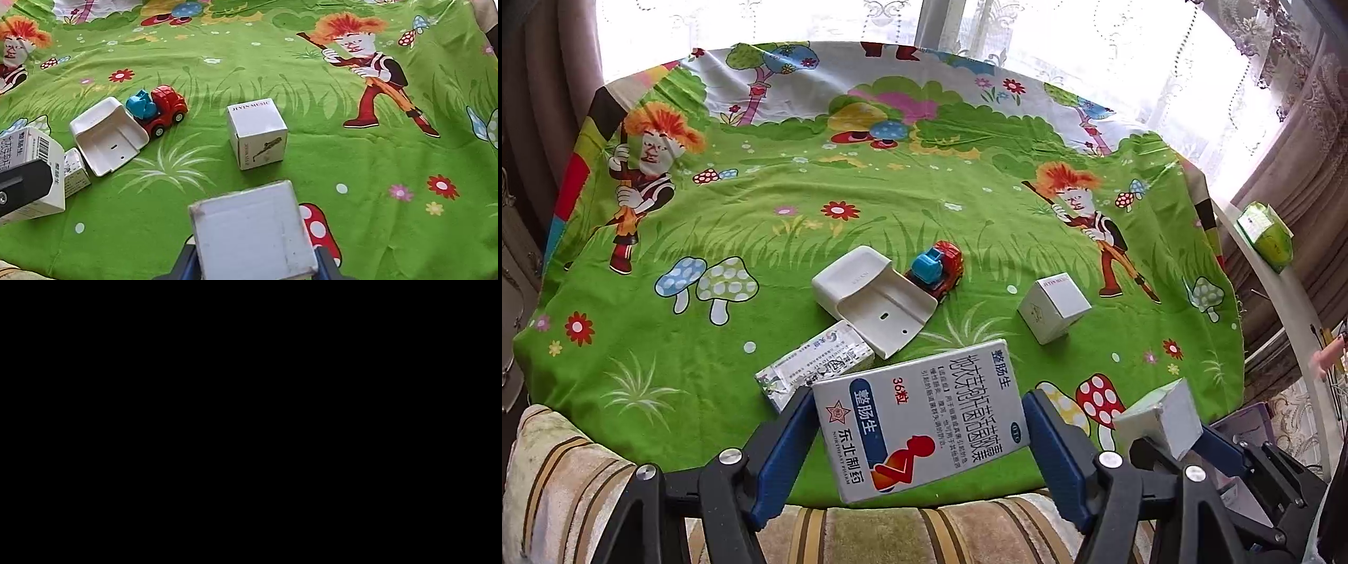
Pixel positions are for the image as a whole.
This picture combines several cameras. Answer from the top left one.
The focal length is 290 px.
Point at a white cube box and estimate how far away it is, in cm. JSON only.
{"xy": [257, 134], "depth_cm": 22.1}
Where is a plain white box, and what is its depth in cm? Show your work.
Pixel: (253, 238)
Edges: (198, 255), (305, 228)
Span in the image = √((305 − 198)² + (255 − 228)²) = 110 px
True span ≈ 4.3 cm
Depth = focal length × true span ÷ span in the image = 290 × 4.3 ÷ 110 = 11.3 cm
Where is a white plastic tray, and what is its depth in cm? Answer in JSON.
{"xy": [110, 139], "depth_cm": 27.3}
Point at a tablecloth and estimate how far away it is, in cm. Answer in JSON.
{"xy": [370, 189], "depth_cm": 23.8}
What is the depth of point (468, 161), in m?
0.251
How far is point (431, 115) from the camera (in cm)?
30.1
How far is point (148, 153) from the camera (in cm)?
26.2
